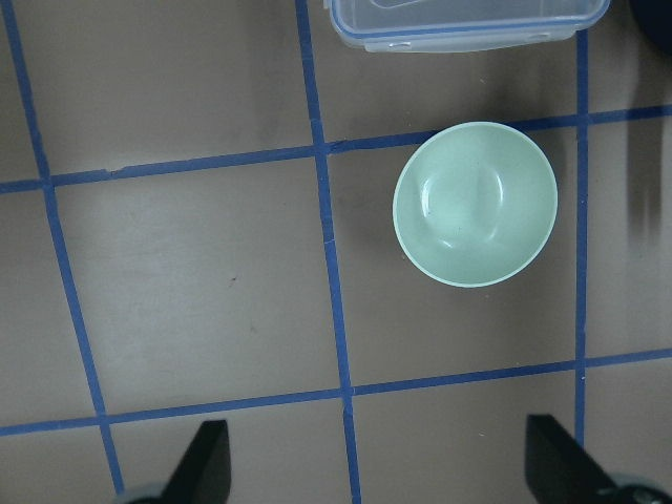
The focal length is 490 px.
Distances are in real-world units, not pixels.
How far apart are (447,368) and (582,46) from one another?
0.313 metres

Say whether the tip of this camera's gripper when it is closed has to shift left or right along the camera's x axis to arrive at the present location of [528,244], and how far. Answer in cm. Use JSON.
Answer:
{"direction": "right", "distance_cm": 14.7}

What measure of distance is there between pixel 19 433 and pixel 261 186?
13.90 inches

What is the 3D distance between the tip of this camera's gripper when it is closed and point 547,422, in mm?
53

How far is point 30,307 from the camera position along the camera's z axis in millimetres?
457

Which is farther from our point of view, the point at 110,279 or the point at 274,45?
the point at 110,279

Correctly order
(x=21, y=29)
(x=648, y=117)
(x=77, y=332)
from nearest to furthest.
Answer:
(x=21, y=29), (x=648, y=117), (x=77, y=332)

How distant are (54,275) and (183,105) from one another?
199 millimetres

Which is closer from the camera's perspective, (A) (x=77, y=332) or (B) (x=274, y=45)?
(B) (x=274, y=45)

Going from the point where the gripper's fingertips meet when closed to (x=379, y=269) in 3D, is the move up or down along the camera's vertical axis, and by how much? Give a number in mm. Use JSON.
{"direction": "up", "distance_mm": 41}

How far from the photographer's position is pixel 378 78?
41.7 centimetres

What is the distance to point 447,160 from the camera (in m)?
0.427

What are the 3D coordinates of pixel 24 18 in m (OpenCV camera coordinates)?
(-0.260, -0.194, 0.401)

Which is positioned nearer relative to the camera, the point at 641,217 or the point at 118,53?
the point at 118,53

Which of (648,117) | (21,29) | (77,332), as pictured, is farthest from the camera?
(77,332)

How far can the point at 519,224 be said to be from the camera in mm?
421

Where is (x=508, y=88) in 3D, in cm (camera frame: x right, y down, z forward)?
(14.7, -14.1, 42.2)

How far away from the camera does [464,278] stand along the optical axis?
0.423 m

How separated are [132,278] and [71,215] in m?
0.077

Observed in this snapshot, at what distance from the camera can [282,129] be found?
0.426 m

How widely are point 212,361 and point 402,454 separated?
8.49 inches

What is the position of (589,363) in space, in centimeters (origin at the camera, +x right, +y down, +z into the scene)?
(24.9, 11.1, 48.3)

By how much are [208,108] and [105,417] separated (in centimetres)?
31.9

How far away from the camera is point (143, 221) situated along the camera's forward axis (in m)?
0.441

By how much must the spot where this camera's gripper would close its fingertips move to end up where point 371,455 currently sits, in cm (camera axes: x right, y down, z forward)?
(2.2, 15.1, 34.2)

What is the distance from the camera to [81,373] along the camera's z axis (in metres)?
0.474

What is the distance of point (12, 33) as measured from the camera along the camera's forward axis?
0.403 metres
